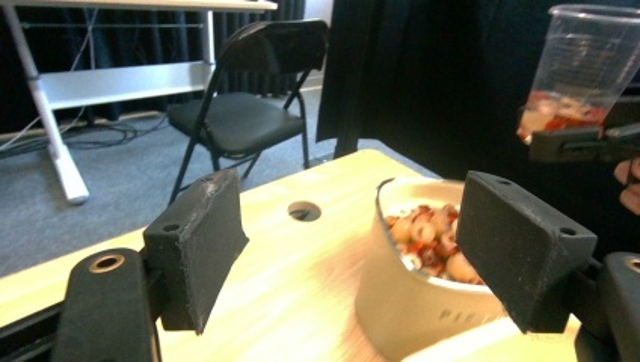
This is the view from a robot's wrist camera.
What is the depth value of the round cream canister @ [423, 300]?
25.0 cm from the camera.
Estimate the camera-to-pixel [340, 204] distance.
I'd say 50.3 cm.
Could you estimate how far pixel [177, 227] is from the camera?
About 6.9 cm.
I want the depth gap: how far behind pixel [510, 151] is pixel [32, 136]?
It's 42.8 cm farther away.
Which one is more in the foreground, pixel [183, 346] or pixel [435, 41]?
Pixel [183, 346], it seems.
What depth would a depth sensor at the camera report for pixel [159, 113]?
Close to 203.8 cm.
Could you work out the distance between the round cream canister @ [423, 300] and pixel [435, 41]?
Around 128.9 cm.
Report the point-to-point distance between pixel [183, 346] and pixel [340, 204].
Around 28.3 cm, point to point.
